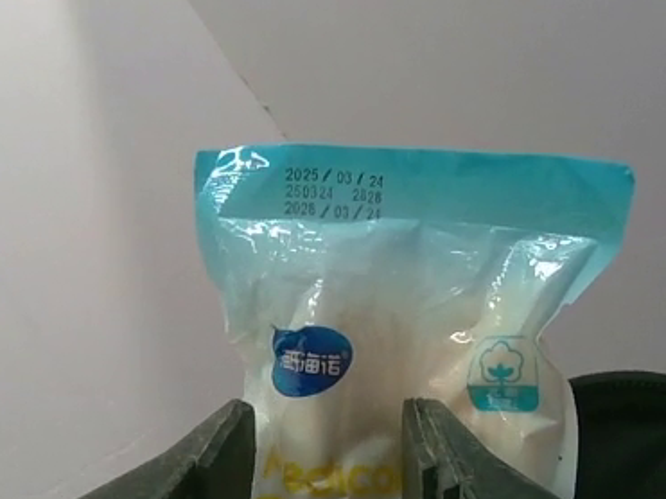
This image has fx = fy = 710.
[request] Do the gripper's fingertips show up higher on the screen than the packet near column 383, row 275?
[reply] No
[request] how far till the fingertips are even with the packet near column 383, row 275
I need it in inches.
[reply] 0.9 in
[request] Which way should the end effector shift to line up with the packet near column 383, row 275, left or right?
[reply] Right
